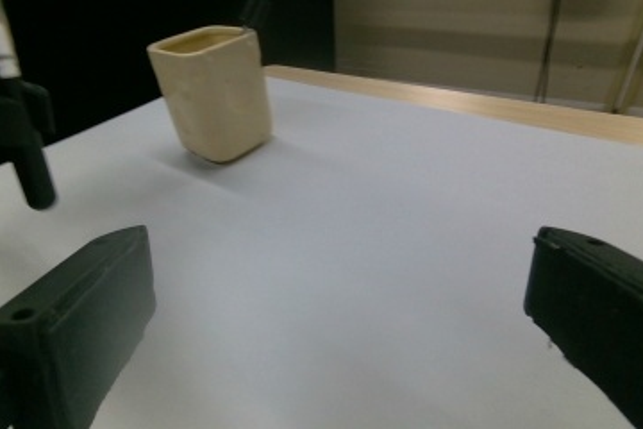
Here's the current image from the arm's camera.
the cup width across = 9.5 centimetres
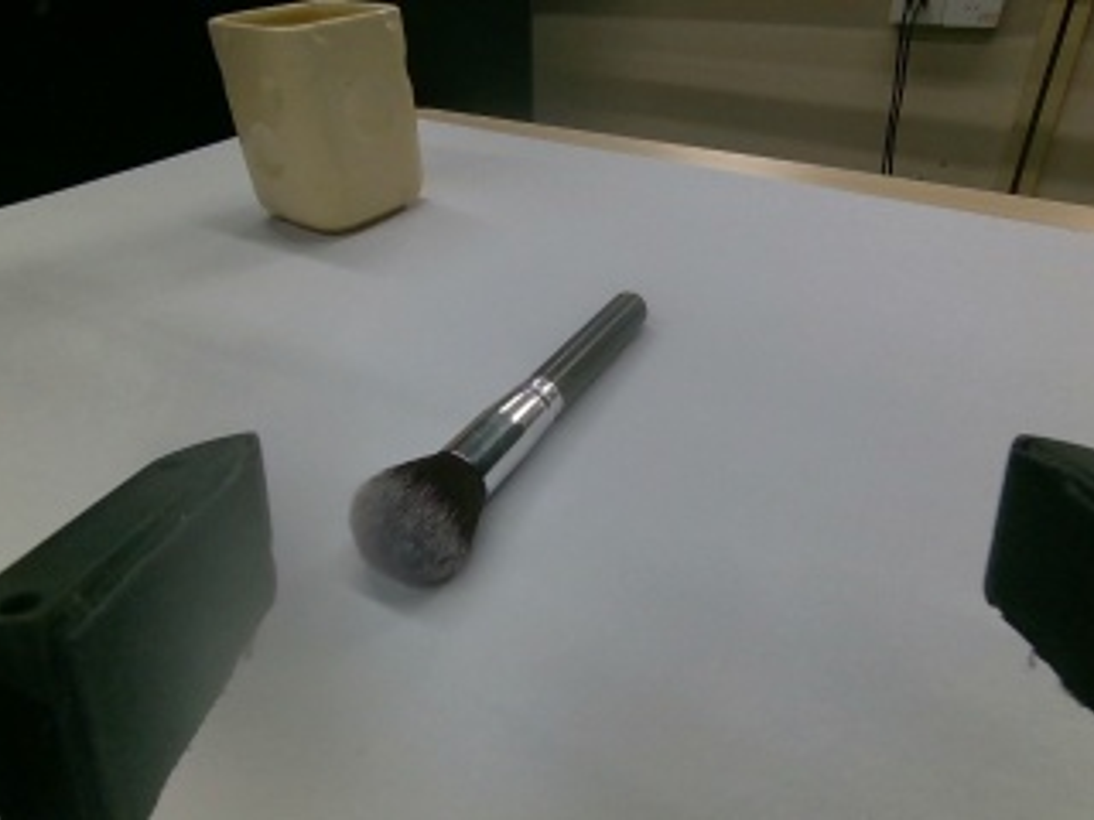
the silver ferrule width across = 1.8 centimetres
